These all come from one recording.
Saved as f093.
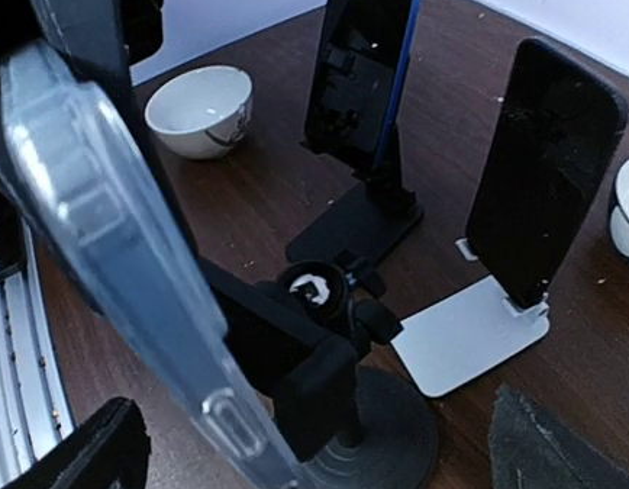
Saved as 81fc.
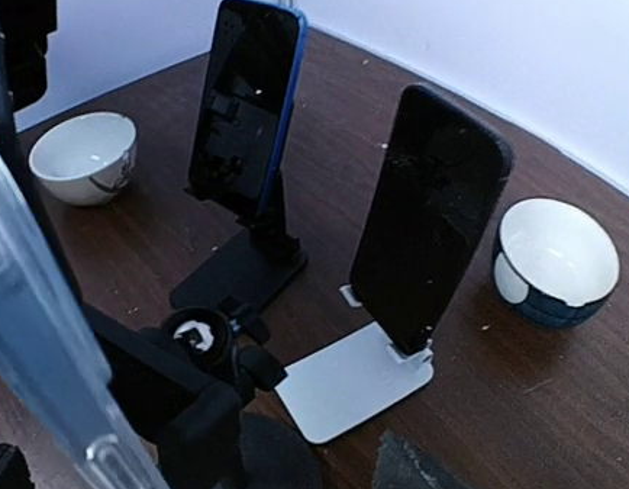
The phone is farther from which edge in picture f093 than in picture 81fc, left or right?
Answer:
Left
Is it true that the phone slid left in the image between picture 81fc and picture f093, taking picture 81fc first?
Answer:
No
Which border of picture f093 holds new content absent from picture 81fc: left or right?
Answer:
Left
